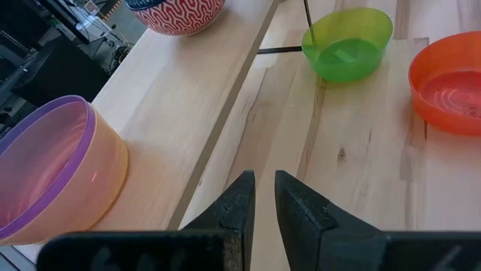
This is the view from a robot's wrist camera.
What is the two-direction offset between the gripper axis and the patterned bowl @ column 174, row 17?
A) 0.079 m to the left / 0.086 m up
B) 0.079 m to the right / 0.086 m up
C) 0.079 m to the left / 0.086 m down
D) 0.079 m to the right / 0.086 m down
A
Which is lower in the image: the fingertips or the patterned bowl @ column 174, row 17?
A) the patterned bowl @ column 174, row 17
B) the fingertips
B
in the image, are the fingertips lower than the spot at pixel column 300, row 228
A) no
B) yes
A
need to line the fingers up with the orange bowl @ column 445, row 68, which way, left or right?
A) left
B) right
B
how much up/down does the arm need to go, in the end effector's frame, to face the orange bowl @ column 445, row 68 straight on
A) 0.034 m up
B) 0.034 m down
A
